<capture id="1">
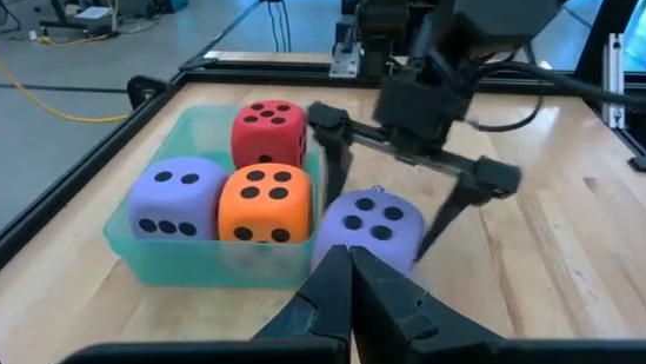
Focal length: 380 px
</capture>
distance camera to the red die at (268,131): 0.419 metres
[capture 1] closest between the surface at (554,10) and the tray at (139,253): The surface at (554,10)
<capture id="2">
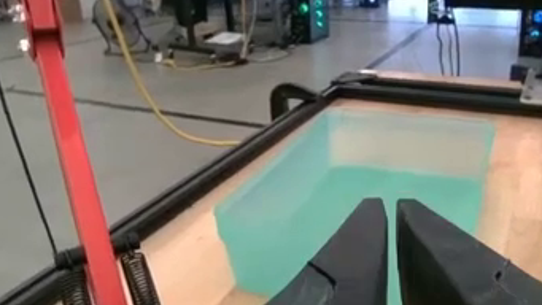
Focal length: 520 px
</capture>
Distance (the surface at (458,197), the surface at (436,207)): 0.032 metres
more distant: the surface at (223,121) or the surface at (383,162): The surface at (223,121)
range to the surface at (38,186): 2.449 metres
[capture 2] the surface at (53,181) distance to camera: 2.494 metres
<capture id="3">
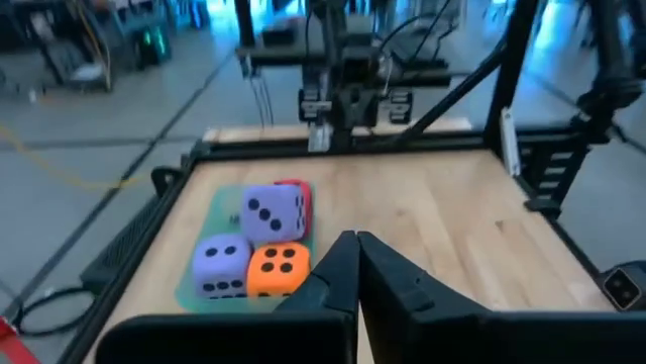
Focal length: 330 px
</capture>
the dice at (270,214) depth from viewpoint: 0.467 metres
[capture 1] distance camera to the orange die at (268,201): 0.319 metres
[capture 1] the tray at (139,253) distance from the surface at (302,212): 0.150 metres
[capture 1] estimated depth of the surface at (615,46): 0.598 metres
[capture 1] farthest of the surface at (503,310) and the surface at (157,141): The surface at (157,141)
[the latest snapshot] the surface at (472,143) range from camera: 0.783 metres
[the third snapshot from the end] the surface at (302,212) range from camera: 0.322 metres
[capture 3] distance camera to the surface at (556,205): 0.607 metres
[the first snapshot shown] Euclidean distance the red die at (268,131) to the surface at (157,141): 0.224 metres
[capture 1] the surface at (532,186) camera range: 0.464 metres
